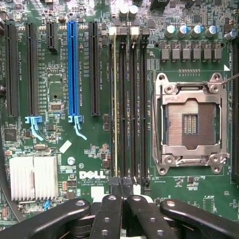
**How far is the silver-framed processor socket near column 191, row 124 from where the picture was taken (cm)?**
20.0 cm

**How far is the thin green ram stick near column 115, row 106 from where the picture was taken (cm)?**
19.2 cm

**How far is the green motherboard near column 73, row 149 from where the picture was taken (cm)?**
19.5 cm

**How far is the spot at column 84, row 31 from where the picture was taken (cm)?**
19.3 cm

**How far is the spot at column 142, row 118 from where the picture was taken (cm)?**
19.5 cm

**How far is the spot at column 51, row 166 from where the picture was taken (cm)?**
18.7 cm

**What's the as-the-crow-flies distance from the green motherboard near column 73, row 149 to the spot at column 157, row 141 (cm)?**
8.4 cm

**Depth to the spot at column 157, row 141, please. [cm]**
19.5 cm

